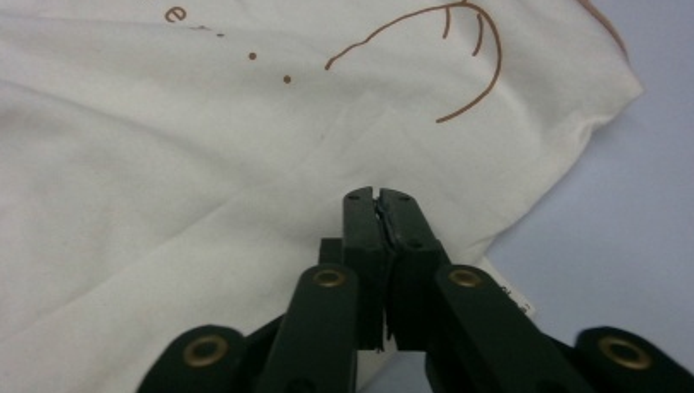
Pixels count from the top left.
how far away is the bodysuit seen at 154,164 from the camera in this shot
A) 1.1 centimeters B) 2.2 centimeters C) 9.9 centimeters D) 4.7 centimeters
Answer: C
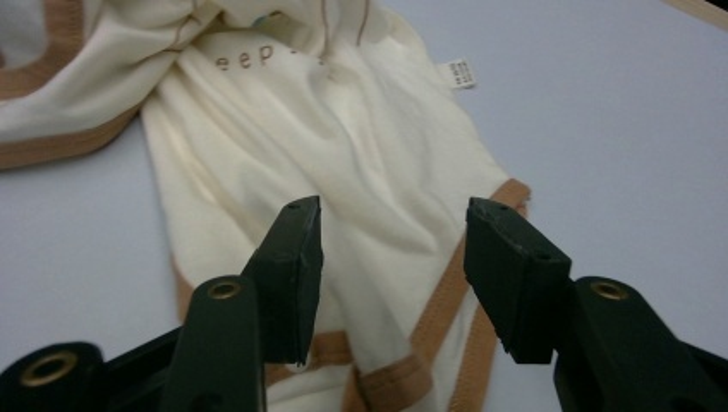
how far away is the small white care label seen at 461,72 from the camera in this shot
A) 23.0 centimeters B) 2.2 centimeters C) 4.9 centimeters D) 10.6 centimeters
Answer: A
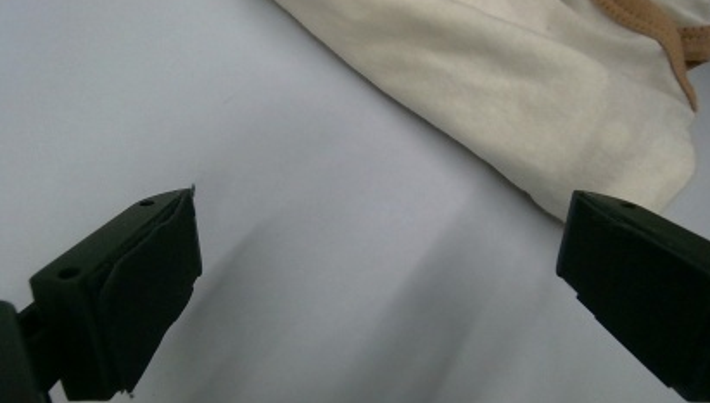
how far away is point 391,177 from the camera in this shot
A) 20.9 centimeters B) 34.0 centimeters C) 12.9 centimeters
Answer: C
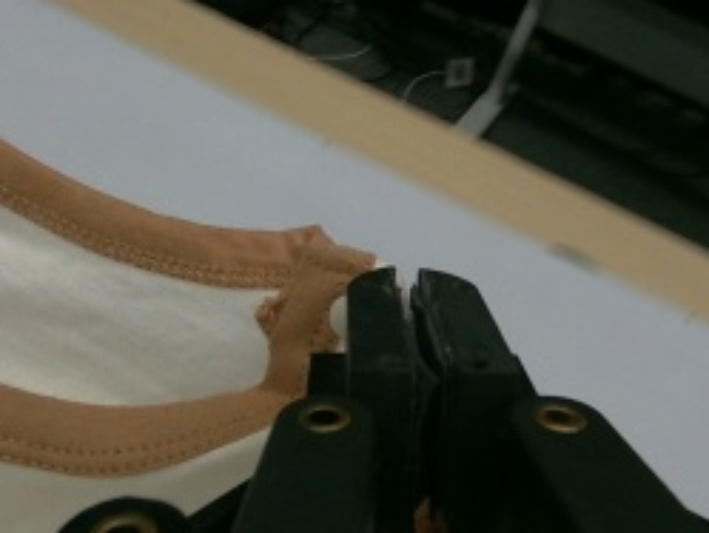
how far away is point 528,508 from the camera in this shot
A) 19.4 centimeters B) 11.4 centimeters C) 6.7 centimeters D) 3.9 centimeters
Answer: C
